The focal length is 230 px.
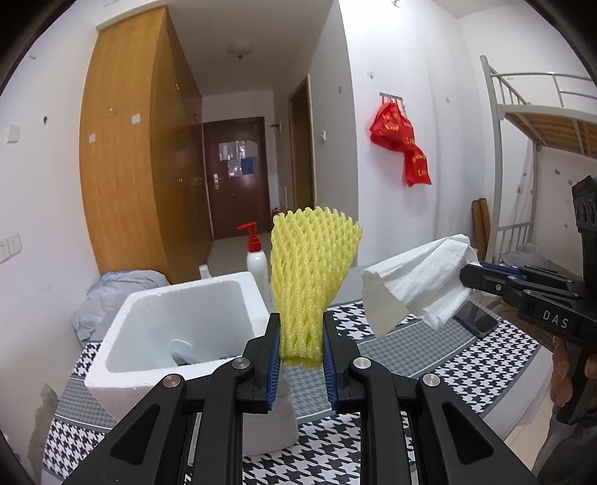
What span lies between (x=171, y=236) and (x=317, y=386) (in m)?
1.558

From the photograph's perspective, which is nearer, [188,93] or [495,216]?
[495,216]

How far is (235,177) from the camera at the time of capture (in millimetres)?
3535

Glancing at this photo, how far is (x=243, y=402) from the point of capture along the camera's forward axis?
0.208 ft

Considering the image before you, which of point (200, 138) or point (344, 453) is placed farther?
point (200, 138)

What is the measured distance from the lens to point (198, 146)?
2.811 m

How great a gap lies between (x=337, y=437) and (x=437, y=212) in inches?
74.13

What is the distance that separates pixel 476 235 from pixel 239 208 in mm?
3446

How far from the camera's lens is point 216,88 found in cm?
270.3

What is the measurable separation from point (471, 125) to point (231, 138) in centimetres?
338.5

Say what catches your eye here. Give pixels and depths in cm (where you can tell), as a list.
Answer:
- yellow foam net (312, 272)
- foam box (175, 313): 26.6 cm

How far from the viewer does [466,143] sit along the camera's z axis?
4.897 feet

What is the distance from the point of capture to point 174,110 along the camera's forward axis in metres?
1.482

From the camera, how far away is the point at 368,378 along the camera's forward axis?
67mm

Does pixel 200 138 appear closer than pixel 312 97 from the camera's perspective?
No

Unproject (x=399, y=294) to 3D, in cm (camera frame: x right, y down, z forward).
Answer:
(7.1, 2.5, 15.2)

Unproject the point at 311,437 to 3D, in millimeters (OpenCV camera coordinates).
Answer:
(14, 217, 218)

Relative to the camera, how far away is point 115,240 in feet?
3.758
